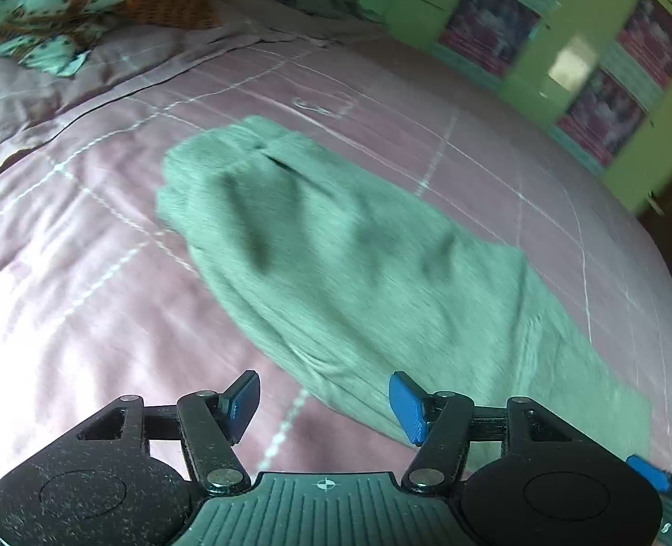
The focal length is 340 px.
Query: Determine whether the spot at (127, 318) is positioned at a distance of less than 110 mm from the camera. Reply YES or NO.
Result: NO.
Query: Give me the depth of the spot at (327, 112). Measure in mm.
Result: 445 mm.
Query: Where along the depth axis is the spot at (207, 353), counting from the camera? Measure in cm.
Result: 18.8 cm.
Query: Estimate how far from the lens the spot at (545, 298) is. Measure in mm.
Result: 341 mm.
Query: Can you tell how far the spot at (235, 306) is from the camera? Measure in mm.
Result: 206 mm.
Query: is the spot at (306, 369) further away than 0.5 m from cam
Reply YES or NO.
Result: NO.
